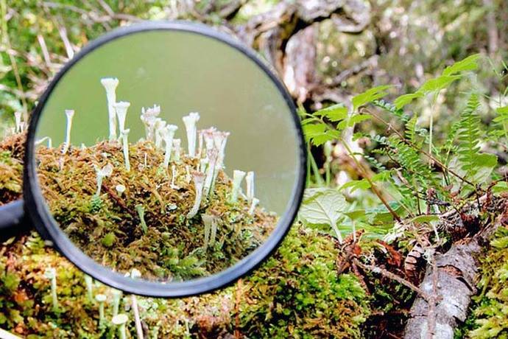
d(the black magnifier frame at (88, 264), the magnifier lens at (166, 154)):
0.056 meters
greater camera distance (the black magnifier frame, the magnifier lens):
The magnifier lens
depth at the point at (152, 192):
0.223 meters
real distance the point at (184, 130) to the point at (210, 163):
0.017 meters
